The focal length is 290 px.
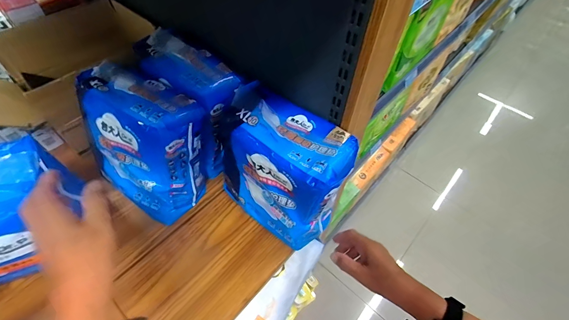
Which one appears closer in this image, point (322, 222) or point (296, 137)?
point (296, 137)

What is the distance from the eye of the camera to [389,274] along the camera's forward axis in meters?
0.460

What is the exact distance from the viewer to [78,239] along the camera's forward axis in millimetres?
284

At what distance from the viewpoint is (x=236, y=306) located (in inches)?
20.16

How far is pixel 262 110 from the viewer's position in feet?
1.481

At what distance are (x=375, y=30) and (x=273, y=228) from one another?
0.381m

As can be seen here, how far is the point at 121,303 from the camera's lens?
491 mm

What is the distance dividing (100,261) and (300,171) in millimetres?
247

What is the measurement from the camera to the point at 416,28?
0.755 m

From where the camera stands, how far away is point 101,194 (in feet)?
1.078

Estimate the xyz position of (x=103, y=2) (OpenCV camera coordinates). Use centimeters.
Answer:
(-45.9, -39.9, 73.1)

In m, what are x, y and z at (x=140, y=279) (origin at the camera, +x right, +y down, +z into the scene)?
(-0.259, 0.214, 0.517)

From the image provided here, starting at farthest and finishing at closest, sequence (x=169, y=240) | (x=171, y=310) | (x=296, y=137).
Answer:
(x=169, y=240) → (x=171, y=310) → (x=296, y=137)

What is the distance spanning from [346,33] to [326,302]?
3.582ft

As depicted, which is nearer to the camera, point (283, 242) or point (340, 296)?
point (283, 242)

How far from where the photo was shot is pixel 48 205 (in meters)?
0.302

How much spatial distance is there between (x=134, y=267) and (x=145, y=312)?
0.270 ft

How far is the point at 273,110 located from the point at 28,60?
594 millimetres

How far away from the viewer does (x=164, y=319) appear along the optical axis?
488 millimetres

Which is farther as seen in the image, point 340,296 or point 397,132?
point 397,132

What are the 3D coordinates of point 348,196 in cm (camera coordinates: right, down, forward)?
(27.0, 15.4, 121.3)

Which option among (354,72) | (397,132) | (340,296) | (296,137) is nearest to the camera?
(354,72)

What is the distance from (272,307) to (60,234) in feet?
1.440
